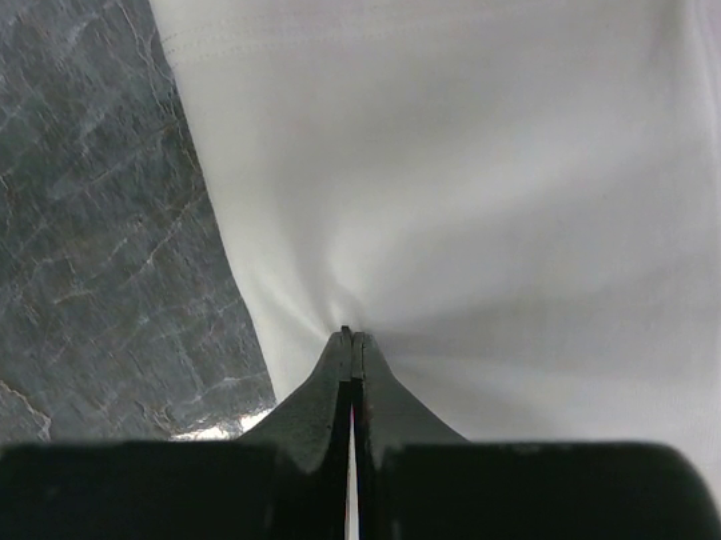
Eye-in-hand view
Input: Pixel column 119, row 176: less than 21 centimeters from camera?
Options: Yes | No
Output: Yes
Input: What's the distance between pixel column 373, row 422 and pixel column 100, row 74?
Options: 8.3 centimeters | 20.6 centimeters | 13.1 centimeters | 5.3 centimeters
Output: 13.1 centimeters
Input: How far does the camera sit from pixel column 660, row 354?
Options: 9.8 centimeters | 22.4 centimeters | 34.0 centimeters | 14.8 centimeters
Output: 14.8 centimeters
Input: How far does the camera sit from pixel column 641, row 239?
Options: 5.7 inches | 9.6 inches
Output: 5.7 inches
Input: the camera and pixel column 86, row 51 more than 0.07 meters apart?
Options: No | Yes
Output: Yes
